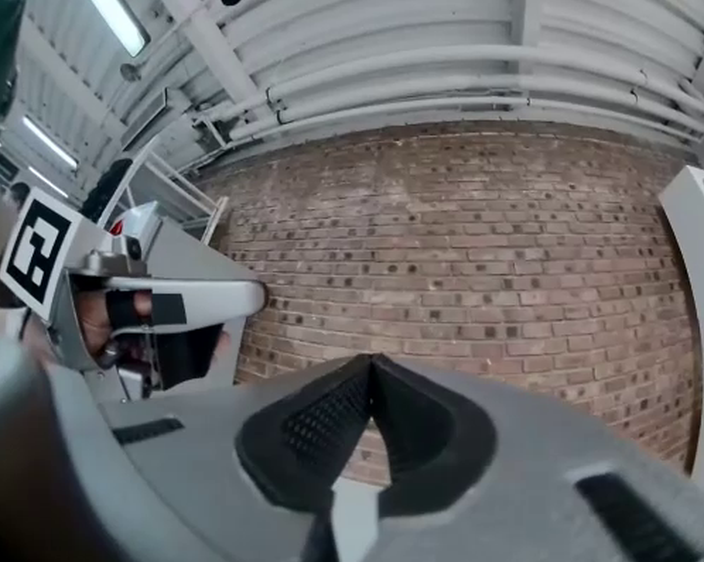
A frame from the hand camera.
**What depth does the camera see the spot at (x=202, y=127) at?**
approx. 1.309 m

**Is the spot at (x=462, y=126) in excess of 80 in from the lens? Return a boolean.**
false

